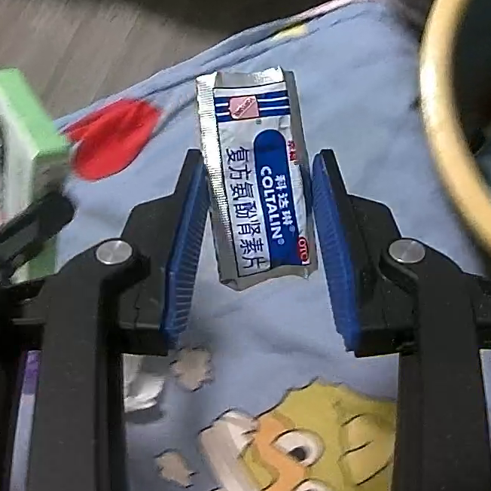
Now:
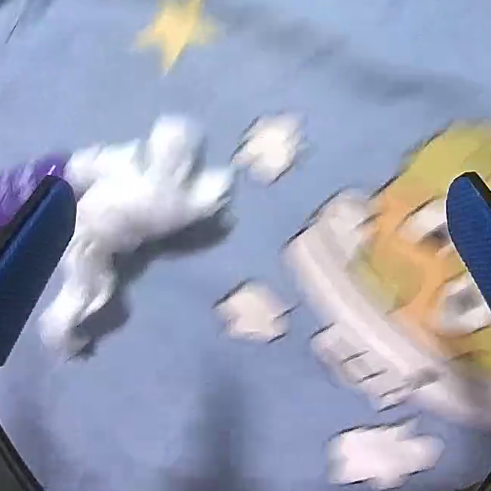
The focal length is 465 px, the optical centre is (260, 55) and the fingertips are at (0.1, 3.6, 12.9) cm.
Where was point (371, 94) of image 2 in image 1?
[260, 348]
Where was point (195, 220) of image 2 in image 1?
[139, 408]
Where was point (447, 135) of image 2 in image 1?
[310, 389]
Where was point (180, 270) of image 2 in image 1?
[132, 432]
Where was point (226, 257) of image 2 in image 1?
[161, 430]
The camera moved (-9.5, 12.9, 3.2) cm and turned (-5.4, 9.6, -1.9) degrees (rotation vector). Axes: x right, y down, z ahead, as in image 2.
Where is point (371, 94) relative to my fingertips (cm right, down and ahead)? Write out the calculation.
In image 1: (260, 348)
Lens distortion: too large to triangulate
Depth ≈ 21.4 cm
Right of the camera ≈ 5.3 cm
Down from the camera ≈ 1.8 cm
Offset = (right, down, depth) − fingertips = (5.3, 1.8, 21.4) − (0.1, 3.6, 12.9) = (5.2, -1.8, 8.5) cm
Between the fingers? no
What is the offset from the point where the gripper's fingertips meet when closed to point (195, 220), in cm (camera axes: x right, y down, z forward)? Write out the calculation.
In image 1: (139, 408)
Lens distortion: too large to triangulate
Depth ≈ 19.7 cm
Right of the camera ≈ -2.9 cm
Down from the camera ≈ 7.4 cm
Offset = (right, down, depth) − fingertips = (-2.9, 7.4, 19.7) − (0.1, 3.6, 12.9) = (-3.0, 3.8, 6.8) cm
Between the fingers? no
